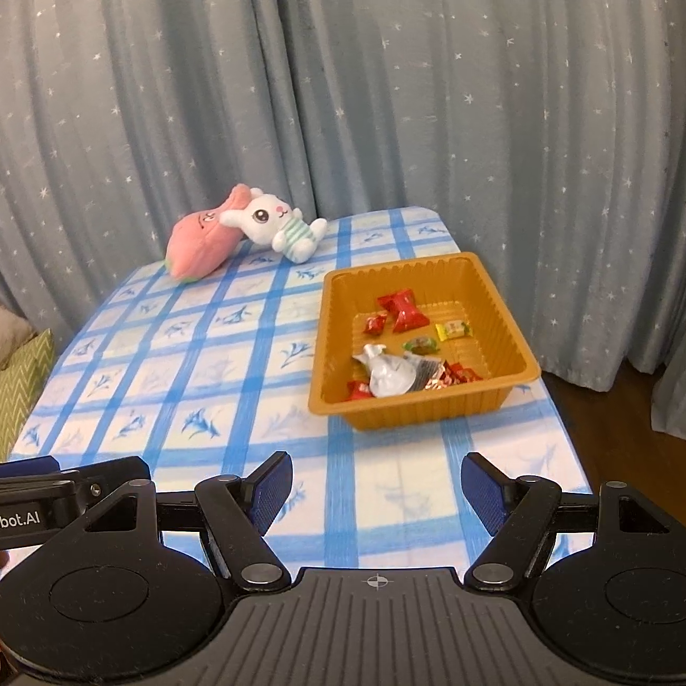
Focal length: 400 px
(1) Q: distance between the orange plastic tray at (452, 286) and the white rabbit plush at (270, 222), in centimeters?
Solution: I get 35.4 cm.
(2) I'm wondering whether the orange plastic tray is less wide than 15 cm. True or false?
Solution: false
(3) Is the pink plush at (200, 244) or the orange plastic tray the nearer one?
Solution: Closer: the orange plastic tray
